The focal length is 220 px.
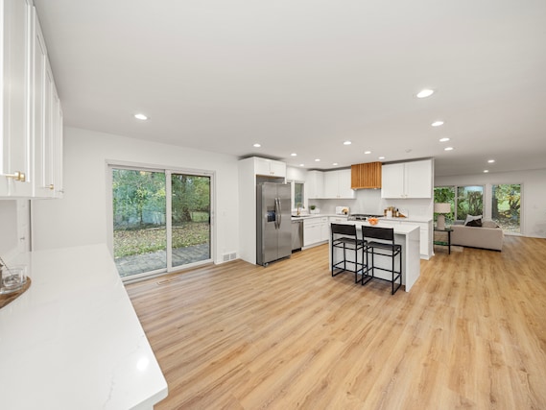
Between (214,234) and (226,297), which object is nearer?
(226,297)

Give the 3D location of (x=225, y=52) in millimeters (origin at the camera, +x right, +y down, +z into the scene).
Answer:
(-320, -1021, 1486)

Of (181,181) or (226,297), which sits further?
(181,181)

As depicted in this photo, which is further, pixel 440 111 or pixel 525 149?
pixel 525 149

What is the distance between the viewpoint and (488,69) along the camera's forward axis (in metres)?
1.68

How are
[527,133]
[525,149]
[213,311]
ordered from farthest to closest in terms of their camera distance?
[525,149]
[527,133]
[213,311]

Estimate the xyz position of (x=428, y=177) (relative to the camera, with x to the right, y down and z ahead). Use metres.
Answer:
(3.57, -0.63, 5.04)

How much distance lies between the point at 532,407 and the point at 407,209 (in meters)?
4.84

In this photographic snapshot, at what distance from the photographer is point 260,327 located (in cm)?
239

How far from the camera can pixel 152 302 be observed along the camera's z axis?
2947 mm

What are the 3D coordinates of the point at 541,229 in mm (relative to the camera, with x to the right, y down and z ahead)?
(8801, 823, 7169)

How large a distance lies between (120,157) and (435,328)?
4.70 m

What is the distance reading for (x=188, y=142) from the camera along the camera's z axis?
378 cm

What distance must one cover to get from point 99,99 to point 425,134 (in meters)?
4.16

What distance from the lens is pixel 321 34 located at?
132 cm

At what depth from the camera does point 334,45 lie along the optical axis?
4.64ft

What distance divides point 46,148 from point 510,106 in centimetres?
398

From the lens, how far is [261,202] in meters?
4.60

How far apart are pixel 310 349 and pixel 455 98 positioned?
2767mm

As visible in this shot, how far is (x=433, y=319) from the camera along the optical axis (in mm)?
2539

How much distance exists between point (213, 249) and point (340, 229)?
8.48ft

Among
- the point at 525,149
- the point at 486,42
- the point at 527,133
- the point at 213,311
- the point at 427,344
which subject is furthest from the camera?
the point at 525,149

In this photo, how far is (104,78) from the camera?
5.98 feet
